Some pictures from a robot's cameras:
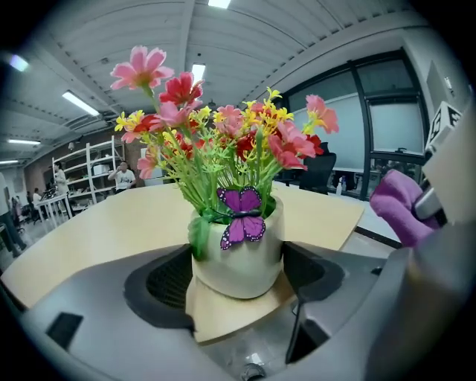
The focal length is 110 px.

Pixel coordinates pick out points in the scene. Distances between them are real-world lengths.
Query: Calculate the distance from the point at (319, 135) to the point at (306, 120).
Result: 0.46 m
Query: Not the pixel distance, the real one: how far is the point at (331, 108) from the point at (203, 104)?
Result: 3.55 m
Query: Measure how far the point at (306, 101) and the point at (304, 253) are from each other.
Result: 3.01 m
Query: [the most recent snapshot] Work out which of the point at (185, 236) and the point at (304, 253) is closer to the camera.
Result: the point at (304, 253)
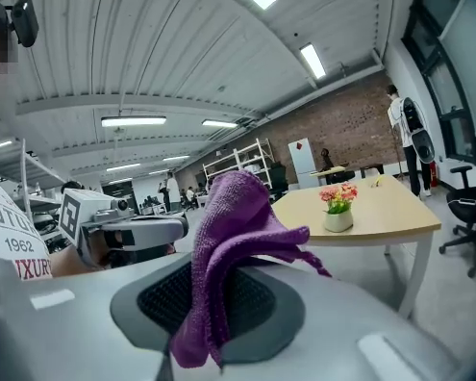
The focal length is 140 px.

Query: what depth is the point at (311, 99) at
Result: 3.65 m
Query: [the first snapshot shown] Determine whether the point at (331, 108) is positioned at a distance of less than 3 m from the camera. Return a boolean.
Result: true
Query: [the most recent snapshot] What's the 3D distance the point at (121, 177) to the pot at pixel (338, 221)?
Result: 6.43 m
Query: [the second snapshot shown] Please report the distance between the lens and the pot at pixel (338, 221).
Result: 0.61 m
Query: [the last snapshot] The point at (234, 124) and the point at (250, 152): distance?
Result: 1.50 m
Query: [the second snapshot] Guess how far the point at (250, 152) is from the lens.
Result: 5.33 m
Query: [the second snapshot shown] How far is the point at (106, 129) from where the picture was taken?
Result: 2.37 m
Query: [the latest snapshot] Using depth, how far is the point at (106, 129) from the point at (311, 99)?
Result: 5.48 m
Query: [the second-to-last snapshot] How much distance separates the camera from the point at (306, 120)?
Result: 1.96 m
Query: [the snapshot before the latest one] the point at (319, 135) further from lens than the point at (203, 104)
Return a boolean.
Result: false
